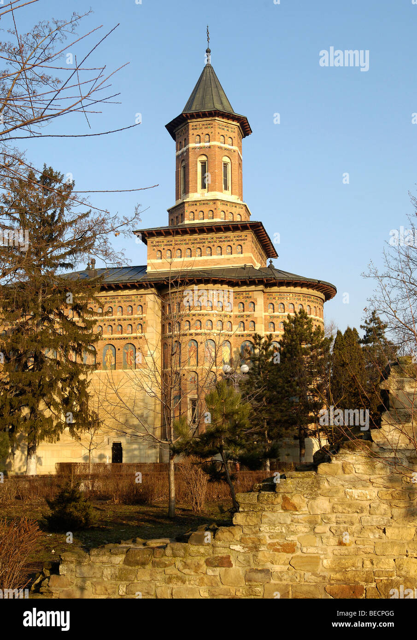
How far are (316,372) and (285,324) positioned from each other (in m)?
3.51

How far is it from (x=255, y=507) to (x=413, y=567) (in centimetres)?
217

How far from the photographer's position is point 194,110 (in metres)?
37.2

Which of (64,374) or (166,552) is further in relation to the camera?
(64,374)

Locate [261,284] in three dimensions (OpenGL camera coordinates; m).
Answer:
(2.94, 1.96, -31.44)

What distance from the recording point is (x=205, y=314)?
100 ft

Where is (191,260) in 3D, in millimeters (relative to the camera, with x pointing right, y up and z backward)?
(-1013, 3518, -33656)

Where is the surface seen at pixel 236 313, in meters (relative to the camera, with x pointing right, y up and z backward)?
(1.54, 0.37, -31.48)

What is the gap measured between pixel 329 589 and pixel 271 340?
21.1 m

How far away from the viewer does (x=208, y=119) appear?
3678 centimetres

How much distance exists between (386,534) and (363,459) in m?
0.99

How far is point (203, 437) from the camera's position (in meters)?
11.7

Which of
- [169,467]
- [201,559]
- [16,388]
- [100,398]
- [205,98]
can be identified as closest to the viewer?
[201,559]

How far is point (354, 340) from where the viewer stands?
29594mm

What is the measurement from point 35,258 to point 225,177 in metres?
31.8

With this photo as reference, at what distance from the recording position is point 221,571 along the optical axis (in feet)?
24.0

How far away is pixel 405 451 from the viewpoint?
7.60 meters

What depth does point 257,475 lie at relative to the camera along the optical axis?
1938cm

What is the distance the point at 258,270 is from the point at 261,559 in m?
25.4

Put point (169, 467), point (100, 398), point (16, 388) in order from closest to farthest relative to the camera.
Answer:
point (169, 467)
point (16, 388)
point (100, 398)

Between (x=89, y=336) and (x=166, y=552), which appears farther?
(x=89, y=336)

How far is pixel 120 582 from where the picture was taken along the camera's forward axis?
24.0 ft

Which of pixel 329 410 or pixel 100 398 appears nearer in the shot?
pixel 329 410
